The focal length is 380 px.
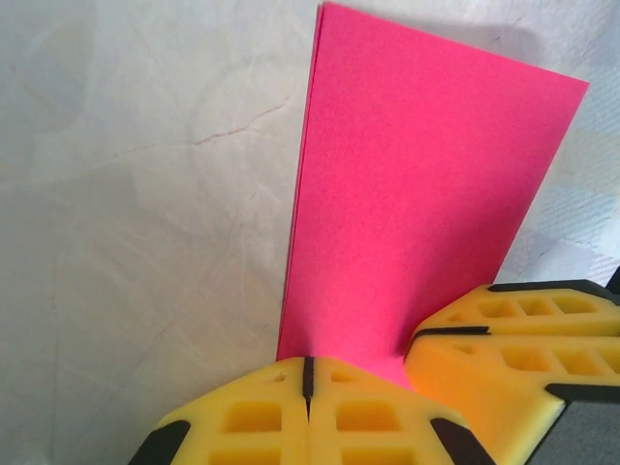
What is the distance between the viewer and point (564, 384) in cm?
9.0

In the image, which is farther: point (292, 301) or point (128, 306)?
point (292, 301)

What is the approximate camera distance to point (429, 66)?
82 millimetres

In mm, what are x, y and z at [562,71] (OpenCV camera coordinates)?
(88, -55, 128)

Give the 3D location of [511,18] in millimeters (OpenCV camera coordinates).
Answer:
(54, -56, 98)

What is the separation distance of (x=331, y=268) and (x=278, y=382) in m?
0.027

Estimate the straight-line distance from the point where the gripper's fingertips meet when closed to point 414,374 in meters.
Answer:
0.041

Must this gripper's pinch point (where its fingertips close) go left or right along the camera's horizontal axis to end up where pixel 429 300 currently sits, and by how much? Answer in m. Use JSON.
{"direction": "right", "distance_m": 0.039}

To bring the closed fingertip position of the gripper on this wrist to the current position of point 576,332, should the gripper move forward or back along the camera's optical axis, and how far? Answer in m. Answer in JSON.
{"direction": "forward", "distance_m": 0.017}

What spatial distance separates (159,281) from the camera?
6.1 cm

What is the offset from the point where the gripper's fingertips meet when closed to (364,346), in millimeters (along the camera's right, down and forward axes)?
(16, -3, 15)

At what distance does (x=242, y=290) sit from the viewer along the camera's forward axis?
0.239ft

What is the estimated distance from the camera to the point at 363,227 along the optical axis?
8.9 centimetres

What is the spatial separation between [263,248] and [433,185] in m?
0.051

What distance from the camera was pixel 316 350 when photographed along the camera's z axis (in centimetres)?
9.4

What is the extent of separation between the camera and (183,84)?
53 mm

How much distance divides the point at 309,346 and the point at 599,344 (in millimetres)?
78

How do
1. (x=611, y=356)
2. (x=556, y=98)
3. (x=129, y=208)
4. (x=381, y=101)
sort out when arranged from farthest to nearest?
(x=556, y=98)
(x=611, y=356)
(x=381, y=101)
(x=129, y=208)

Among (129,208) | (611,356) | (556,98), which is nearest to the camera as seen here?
(129,208)

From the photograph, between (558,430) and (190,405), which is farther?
(558,430)

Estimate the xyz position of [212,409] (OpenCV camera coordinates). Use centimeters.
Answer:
(-1.6, 3.1, 6.6)

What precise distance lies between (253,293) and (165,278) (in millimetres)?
19

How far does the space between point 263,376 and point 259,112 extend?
5.2 centimetres

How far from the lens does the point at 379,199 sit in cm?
8.8

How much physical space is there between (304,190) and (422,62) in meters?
0.038

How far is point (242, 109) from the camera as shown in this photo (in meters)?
0.060
